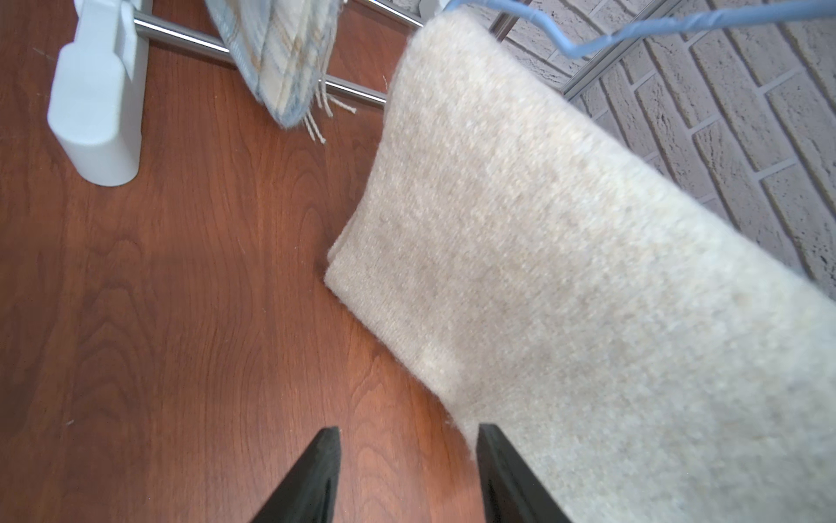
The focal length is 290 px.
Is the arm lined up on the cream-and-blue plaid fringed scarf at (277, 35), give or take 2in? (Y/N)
N.
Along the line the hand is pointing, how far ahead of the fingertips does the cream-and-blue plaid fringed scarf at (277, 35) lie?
Approximately 17.8cm.
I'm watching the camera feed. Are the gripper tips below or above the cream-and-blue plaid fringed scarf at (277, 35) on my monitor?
Below.
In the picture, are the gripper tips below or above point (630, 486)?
Above.
